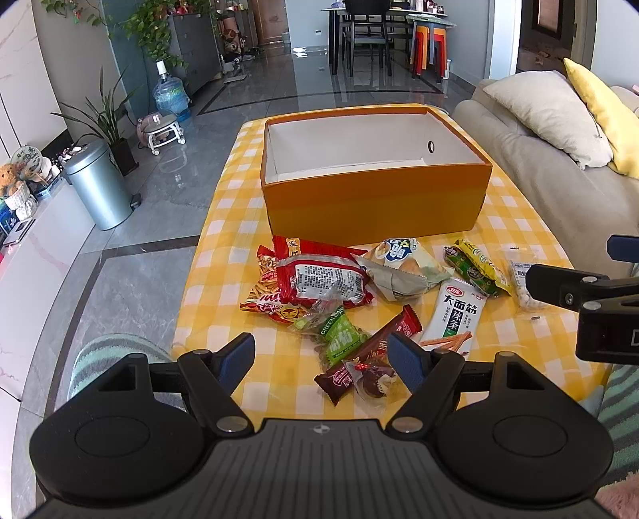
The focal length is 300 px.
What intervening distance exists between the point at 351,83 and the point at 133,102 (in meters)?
1.927

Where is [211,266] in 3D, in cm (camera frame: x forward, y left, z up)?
(40.4, 15.5, 0.1)

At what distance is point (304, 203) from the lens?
1.126 ft

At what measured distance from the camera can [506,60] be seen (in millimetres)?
1611

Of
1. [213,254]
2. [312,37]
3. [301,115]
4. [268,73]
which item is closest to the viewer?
[213,254]

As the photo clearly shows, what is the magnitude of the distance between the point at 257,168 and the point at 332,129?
0.175 metres

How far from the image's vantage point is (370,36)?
2.322 meters

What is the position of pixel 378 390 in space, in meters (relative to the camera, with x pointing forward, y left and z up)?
(0.254, -0.053, -0.113)

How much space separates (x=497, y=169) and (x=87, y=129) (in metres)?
2.100

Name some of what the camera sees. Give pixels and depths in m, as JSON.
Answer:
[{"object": "empty orange box", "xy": [376, 204], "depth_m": 0.356}, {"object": "white spicy-strip pack", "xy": [455, 313], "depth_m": 0.315}, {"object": "pale chip bag", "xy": [403, 268], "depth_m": 0.299}, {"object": "green pea pack", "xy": [340, 331], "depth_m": 0.289}, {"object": "brown bar", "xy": [368, 353], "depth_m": 0.284}, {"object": "red noodle pack", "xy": [324, 278], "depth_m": 0.316}]

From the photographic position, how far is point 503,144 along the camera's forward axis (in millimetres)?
694

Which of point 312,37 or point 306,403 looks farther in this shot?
point 312,37

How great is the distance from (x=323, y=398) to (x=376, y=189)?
23.9cm

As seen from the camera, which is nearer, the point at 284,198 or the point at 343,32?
the point at 284,198

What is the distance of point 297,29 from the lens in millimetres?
3552

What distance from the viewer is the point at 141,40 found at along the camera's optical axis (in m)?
1.639

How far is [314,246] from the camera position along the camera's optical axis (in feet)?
1.129

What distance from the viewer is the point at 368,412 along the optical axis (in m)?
0.263
